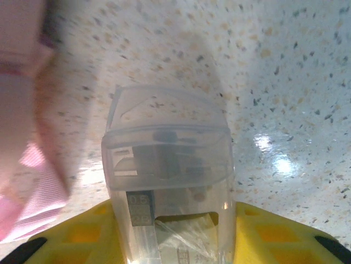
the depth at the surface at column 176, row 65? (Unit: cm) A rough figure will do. It's roughly 10 cm from the lens.
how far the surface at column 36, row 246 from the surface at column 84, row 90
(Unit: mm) Close to 76 mm.
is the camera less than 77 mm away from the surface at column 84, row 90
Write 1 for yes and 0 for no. 0
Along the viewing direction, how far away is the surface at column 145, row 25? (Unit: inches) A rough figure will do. Maybe 4 in.
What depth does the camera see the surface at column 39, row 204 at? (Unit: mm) It's roughly 140 mm from the lens.
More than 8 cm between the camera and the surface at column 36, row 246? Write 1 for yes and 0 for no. 0
